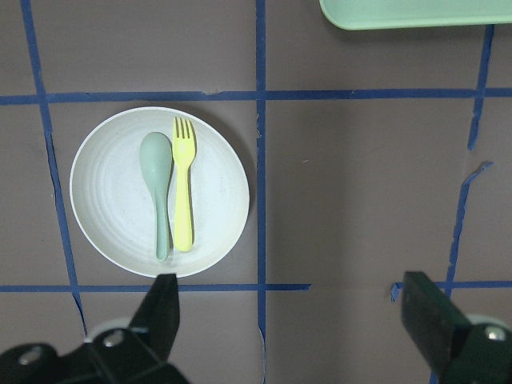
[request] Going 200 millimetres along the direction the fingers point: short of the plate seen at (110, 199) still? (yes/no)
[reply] Yes
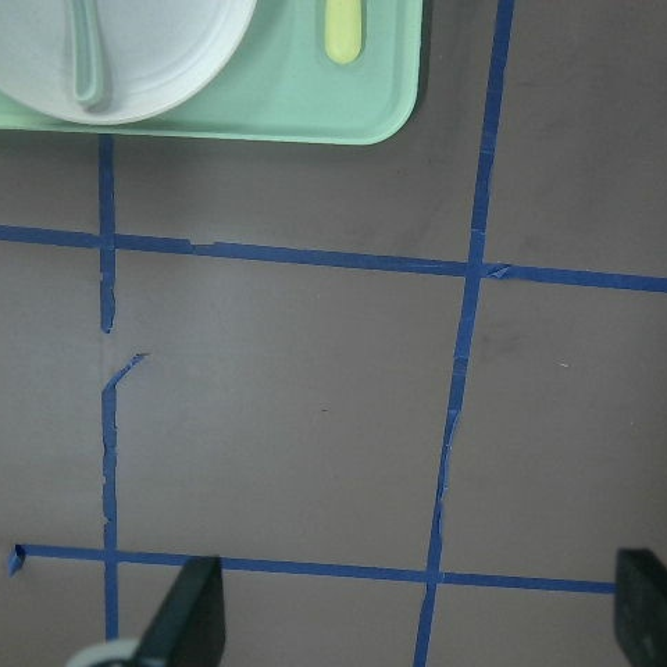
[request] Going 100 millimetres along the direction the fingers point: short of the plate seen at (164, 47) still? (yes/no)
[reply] Yes
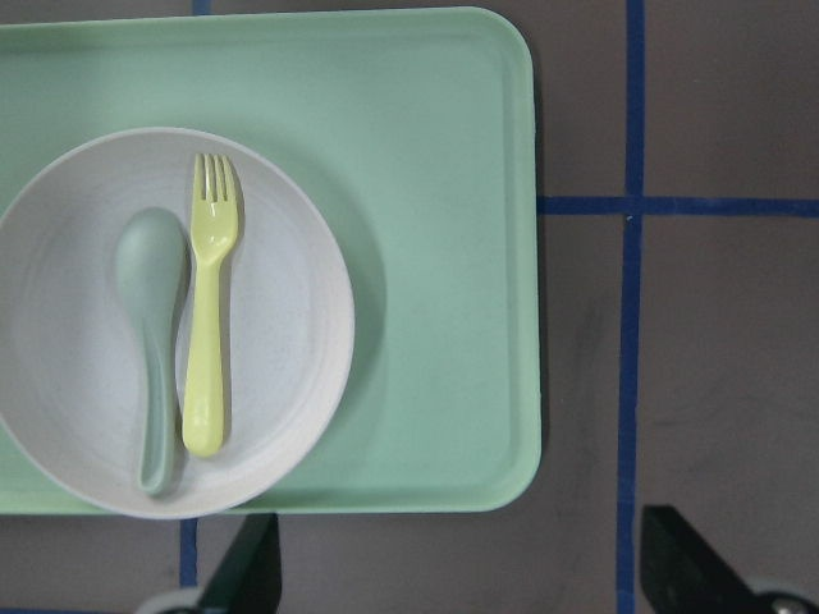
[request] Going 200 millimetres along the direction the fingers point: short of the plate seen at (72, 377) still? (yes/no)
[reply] No
